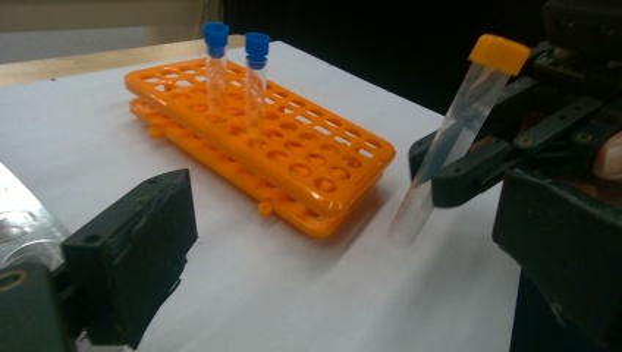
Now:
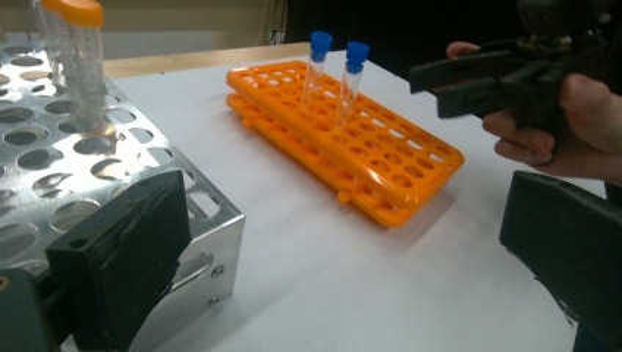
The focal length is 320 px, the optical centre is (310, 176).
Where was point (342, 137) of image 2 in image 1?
[258, 140]
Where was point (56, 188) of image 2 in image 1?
out of view
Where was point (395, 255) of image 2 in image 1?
[325, 268]
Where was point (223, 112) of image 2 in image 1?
[129, 120]
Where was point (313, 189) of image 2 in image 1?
[233, 202]
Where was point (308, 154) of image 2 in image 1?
[225, 163]
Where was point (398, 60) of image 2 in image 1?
[340, 48]
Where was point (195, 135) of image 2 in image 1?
[91, 151]
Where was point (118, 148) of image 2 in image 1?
out of view
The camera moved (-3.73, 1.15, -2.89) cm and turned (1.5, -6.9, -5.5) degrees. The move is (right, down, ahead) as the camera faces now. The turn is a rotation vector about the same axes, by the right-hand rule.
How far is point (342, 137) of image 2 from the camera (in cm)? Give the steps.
Match in image 1: (258, 140)
Lens distortion: small
With the camera's turn undone = (258, 140) rotated by (-1.5, 6.9, 5.5) degrees = (300, 146)
Disparity in x = 300 − 342 = -42 px
Pixels from centre = 300 − 310 = -10 px
Depth = (focal length × move right − pixels from centre × move ahead) / disparity = (320 × (-3.73) − (-10) × (-2.89)) / (-42) = (-1193.6 − 28.9) / (-42) = -1222.5 / (-42) = 29.1 cm
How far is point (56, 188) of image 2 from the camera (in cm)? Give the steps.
Match in image 1: out of view, so can't triangulate
Depth by eye ≈ 14.8 cm
